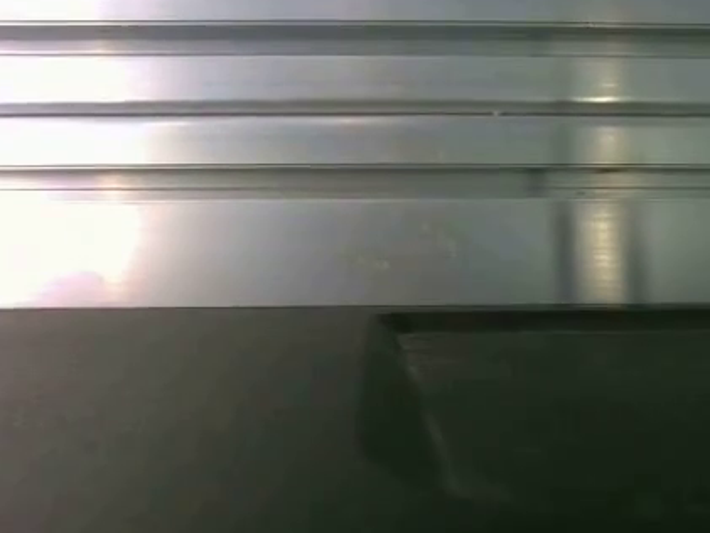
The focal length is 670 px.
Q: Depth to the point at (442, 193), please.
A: That's 204 mm.
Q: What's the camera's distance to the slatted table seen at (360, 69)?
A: It's roughly 196 mm from the lens.
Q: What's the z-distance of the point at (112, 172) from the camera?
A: That's 202 mm.
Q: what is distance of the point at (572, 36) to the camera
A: About 194 mm from the camera.
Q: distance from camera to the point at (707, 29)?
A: Looks like 187 mm.
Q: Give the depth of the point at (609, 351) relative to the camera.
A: It's about 197 mm away.
